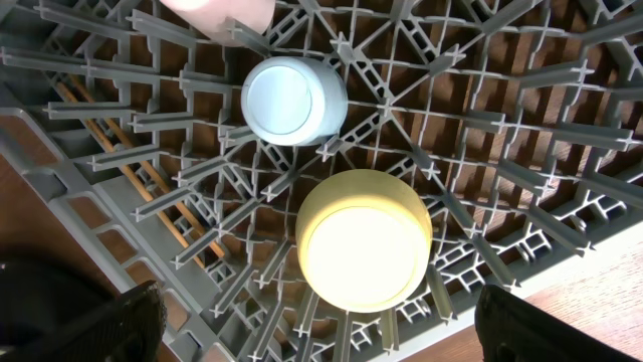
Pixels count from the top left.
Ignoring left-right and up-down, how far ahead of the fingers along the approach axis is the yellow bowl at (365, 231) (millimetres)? Roughly 130 mm.
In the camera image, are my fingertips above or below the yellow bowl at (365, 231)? Below.
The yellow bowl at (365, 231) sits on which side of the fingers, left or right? Right.
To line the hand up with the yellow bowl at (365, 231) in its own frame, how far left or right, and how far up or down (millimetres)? Right by 33 mm, down by 63 mm.
